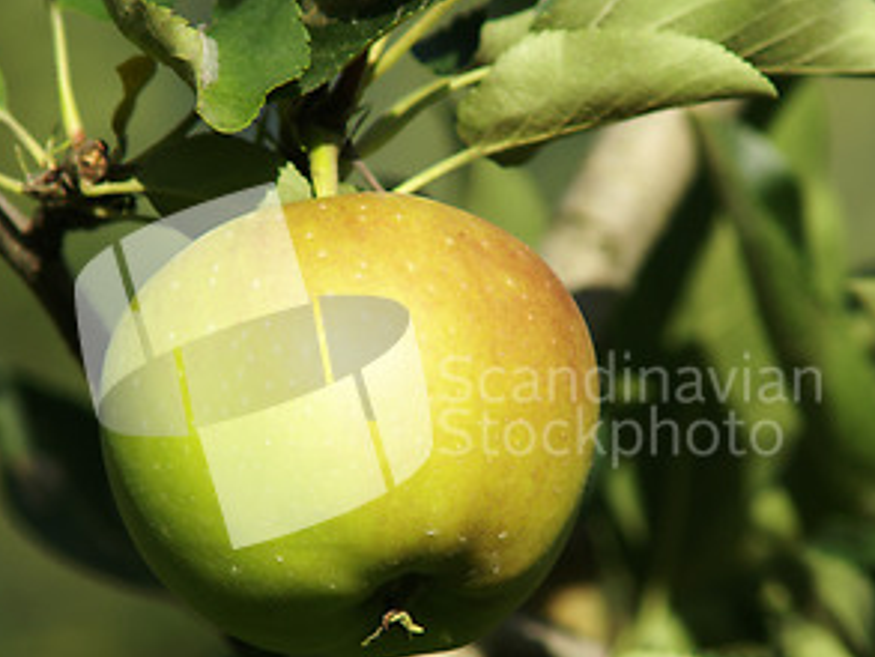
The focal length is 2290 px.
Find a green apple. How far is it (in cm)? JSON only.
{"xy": [350, 422], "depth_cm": 32.1}
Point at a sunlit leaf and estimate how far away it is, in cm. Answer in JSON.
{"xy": [595, 85], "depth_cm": 34.4}
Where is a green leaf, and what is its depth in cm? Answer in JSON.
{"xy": [745, 7], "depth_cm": 35.8}
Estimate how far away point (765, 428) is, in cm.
52.0
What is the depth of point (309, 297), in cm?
32.6
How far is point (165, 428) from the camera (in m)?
0.33
